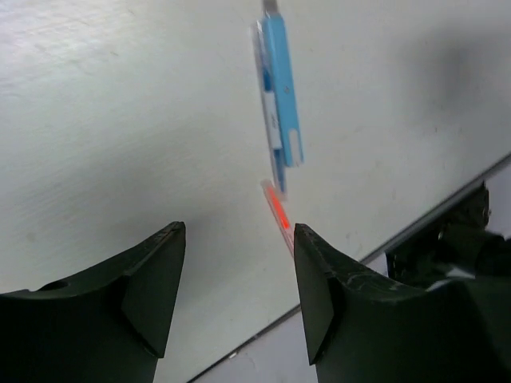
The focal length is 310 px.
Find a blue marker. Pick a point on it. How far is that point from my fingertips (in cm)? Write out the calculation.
Where the fingertips would meet: at (238, 229), depth ≈ 14.9 cm
Blue marker: at (274, 28), depth ≈ 25.1 cm
Forward = object depth - fingertip depth = 25.1 - 14.9 = 10.2 cm
Right of the fingertips ≈ 2.5 cm
Down from the fingertips ≈ -15.1 cm
Total distance = sqrt(forward^2 + right^2 + down^2) = sqrt(10.2^2 + 2.5^2 + (-15.1)^2) = 18.4 cm
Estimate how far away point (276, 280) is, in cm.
32.8
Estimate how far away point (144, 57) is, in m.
0.220
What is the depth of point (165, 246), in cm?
11.6
